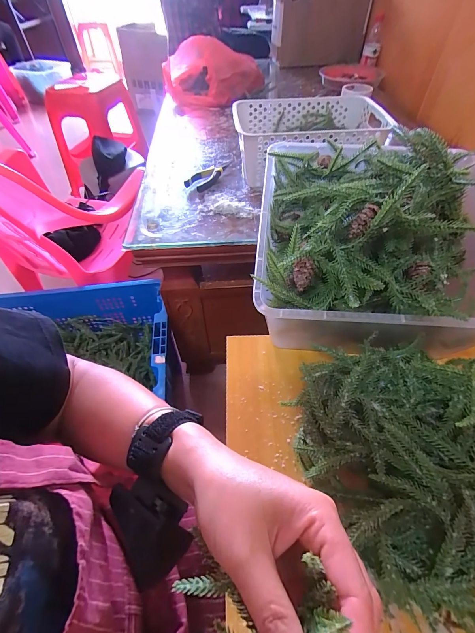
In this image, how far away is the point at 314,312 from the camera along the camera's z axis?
30.2 centimetres

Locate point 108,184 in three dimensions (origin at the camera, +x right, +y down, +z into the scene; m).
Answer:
(-0.556, -0.569, 1.295)

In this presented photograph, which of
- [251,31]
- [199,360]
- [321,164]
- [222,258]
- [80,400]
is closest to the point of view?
[80,400]

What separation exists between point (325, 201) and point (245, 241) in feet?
0.721

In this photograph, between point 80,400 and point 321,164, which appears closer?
point 80,400

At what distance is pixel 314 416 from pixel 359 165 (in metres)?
0.307

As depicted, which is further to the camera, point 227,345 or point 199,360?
point 199,360

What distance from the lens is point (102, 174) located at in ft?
4.531

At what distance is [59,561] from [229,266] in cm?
56.5

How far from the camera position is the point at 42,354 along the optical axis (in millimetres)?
257

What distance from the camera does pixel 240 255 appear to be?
583 mm

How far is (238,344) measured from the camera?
1.450 ft

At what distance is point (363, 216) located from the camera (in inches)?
11.57

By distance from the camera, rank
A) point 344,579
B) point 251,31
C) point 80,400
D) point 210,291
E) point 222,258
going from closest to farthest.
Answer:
point 344,579
point 80,400
point 222,258
point 210,291
point 251,31

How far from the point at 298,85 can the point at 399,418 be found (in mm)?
1393

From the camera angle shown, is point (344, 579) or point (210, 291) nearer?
point (344, 579)

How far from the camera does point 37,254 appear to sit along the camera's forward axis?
789 mm

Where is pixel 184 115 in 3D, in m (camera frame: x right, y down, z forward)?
(-0.193, -0.736, 1.099)

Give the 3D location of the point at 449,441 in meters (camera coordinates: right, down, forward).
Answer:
(0.194, 0.115, 0.275)

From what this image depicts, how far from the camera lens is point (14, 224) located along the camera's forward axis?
63.5cm

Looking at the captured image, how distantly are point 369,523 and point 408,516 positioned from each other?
37 mm

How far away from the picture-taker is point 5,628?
5.71 inches

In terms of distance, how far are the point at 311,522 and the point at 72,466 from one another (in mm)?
172
